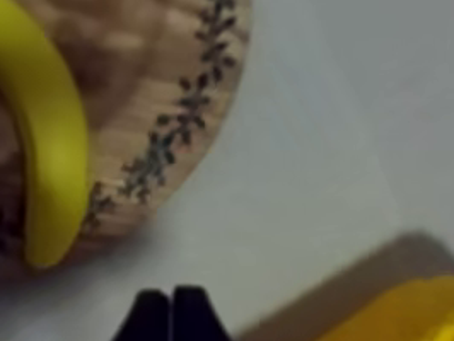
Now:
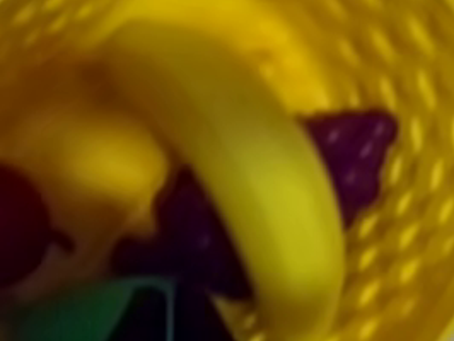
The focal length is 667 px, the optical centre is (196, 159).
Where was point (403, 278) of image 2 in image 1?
out of view
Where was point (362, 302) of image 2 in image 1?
out of view
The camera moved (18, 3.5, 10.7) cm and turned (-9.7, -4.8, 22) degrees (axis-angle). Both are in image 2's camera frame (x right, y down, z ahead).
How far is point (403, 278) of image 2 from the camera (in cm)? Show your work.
Match in image 1: out of view, so can't triangulate
Depth by eye ≈ 24.0 cm
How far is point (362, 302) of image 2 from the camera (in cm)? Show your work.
Match in image 1: out of view, so can't triangulate
Depth by eye ≈ 24.4 cm
